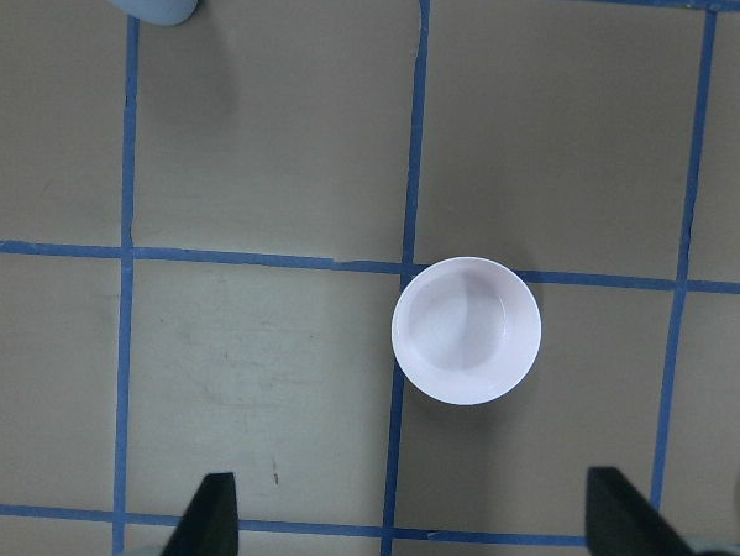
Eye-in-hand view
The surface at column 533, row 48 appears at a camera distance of 48cm.
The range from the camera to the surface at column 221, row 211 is 49cm.
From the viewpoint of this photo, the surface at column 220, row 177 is 49cm away.
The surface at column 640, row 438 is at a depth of 52cm.
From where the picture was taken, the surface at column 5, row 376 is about 50cm away.
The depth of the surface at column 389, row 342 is 50cm.
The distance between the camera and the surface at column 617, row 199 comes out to 49cm.
